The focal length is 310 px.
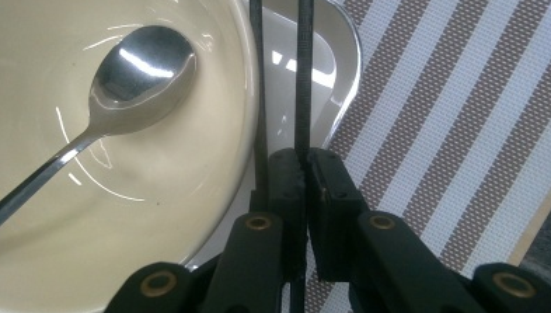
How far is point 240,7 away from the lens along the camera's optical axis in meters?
0.065

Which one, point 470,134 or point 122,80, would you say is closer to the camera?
point 122,80

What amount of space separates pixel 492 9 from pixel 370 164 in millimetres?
86

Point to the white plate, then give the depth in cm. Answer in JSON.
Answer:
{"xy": [341, 61], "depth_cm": 13.5}

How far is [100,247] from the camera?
112 mm

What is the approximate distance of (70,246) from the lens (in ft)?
0.362

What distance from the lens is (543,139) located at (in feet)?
0.435

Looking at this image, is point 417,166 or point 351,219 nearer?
point 351,219

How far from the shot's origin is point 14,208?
9.6 cm

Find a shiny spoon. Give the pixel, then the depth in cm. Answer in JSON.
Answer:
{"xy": [145, 61], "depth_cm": 11.6}

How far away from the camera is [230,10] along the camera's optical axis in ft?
0.220

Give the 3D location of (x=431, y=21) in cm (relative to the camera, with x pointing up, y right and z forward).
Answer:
(6.0, 7.0, 13.5)

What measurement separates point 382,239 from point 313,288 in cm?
9.0

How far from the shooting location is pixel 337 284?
14.1 centimetres

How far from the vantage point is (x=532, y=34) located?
0.431 feet

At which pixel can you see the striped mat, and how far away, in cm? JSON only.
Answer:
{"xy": [452, 110], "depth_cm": 13.5}

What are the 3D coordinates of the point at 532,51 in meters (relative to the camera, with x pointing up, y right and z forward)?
(0.046, 0.112, 0.132)

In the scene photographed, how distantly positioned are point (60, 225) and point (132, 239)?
36 mm

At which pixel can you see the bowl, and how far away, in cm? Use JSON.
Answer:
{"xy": [187, 194], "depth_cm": 13.3}

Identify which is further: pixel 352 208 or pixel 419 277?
pixel 352 208
